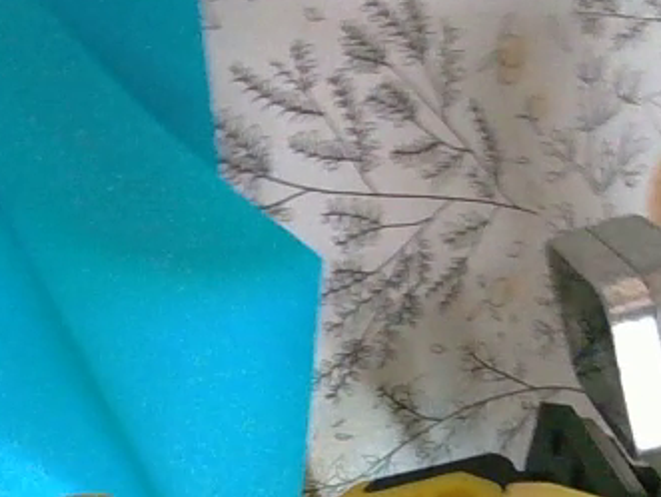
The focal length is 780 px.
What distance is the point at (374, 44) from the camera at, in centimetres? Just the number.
18.9
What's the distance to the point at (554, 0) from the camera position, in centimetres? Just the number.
22.7
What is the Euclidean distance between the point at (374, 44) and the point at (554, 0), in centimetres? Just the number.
7.0
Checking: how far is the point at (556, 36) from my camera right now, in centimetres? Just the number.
23.0
